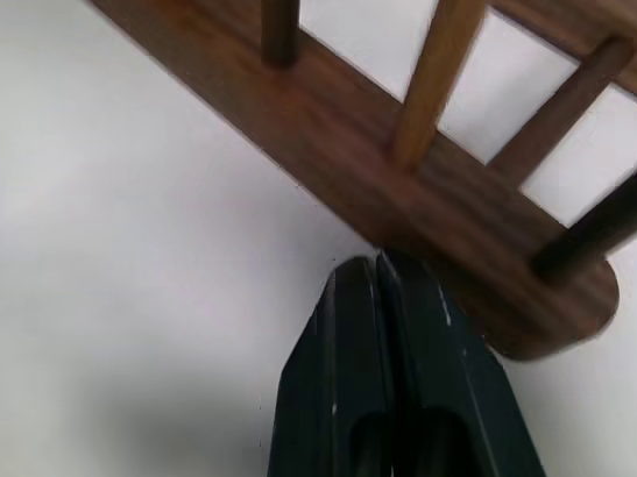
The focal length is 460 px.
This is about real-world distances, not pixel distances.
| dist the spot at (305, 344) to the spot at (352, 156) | 5 centimetres |
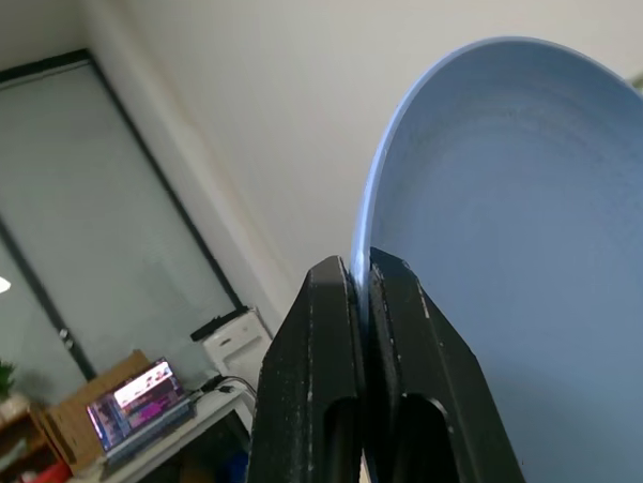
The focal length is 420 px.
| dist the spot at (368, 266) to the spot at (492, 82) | 9 centimetres |
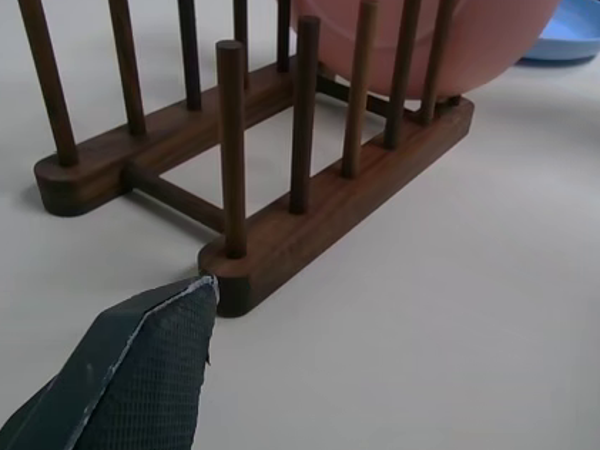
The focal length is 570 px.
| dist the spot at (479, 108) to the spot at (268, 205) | 21 centimetres |
